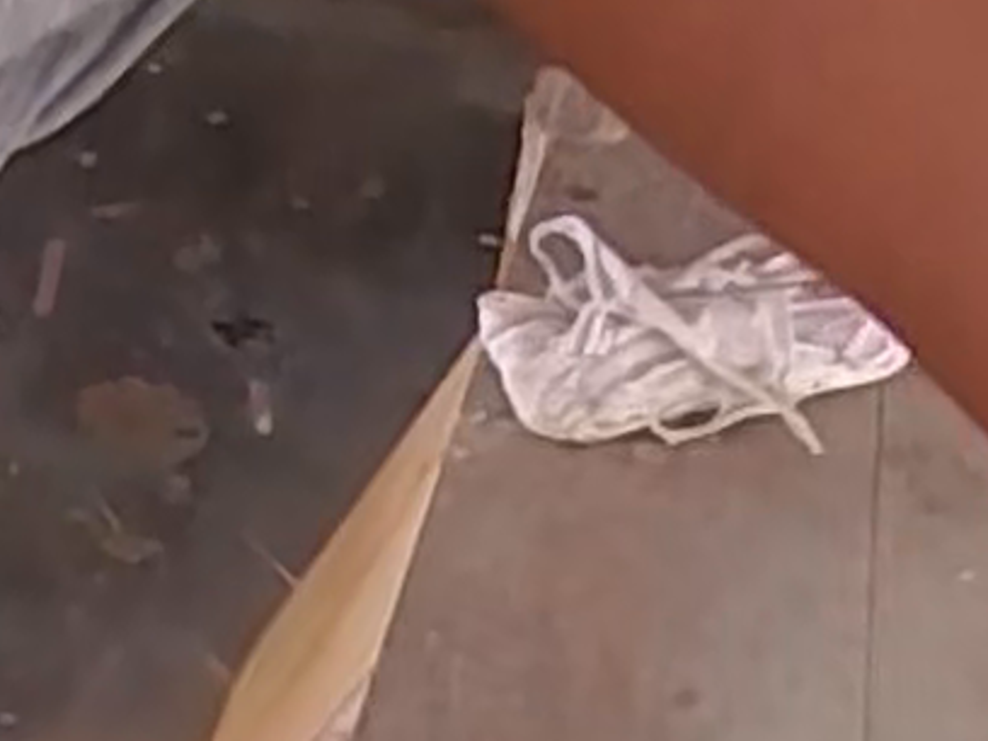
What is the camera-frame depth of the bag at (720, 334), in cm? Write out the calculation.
Edges: (478, 336), (910, 353)
True span parallel to the image plane: about 21.0 cm
Span in pixels = sqrt((910 - 478)^2 + (353 - 336)^2) = 432 px
Focal length: about 1850 px
Depth = focal length * true span / span in pixels = 1850 * 21.0 / 432 = 89.9 cm
